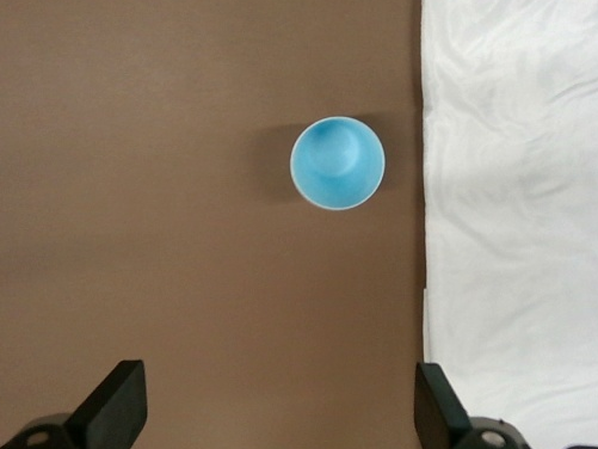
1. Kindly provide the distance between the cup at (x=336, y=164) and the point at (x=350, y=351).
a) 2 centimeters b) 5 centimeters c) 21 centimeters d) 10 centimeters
c
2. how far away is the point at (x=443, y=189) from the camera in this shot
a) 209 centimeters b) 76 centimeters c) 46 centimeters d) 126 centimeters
c
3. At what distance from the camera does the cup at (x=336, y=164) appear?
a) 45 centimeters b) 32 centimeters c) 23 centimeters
a
